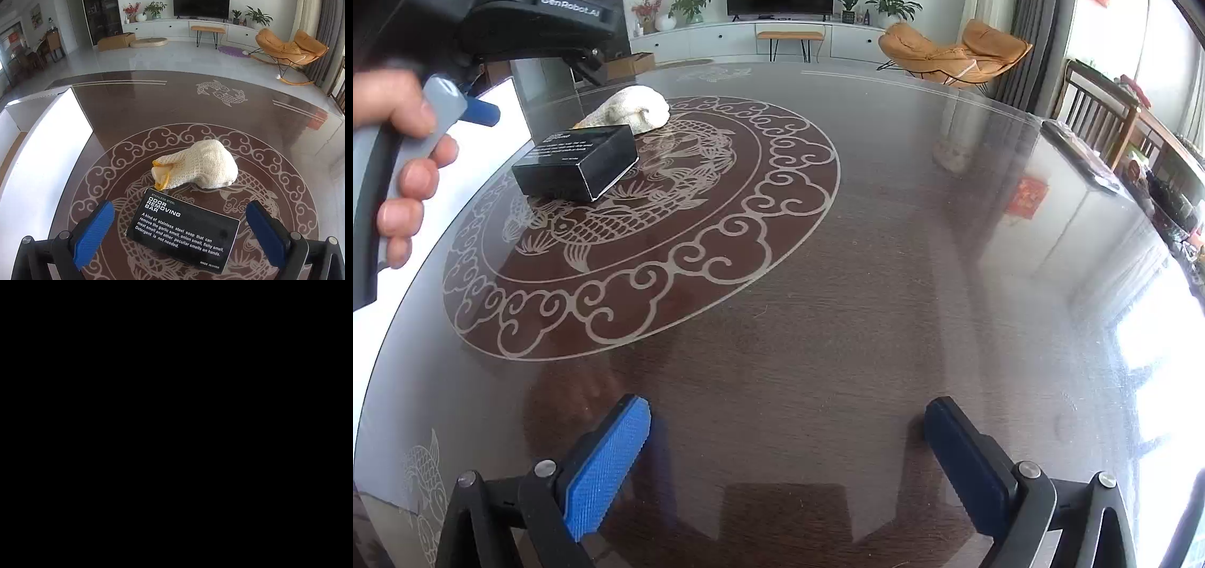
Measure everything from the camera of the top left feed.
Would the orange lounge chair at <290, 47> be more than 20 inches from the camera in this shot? Yes
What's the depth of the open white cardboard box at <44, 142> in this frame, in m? 0.158 metres
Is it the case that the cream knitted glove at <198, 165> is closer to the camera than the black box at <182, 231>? No
